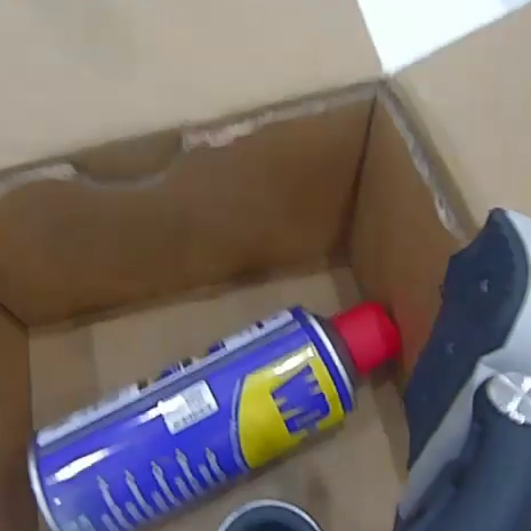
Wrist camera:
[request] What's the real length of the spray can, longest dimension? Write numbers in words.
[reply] nineteen centimetres
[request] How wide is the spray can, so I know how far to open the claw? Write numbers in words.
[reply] six centimetres
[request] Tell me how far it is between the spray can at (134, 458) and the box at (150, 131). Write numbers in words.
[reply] fifteen centimetres
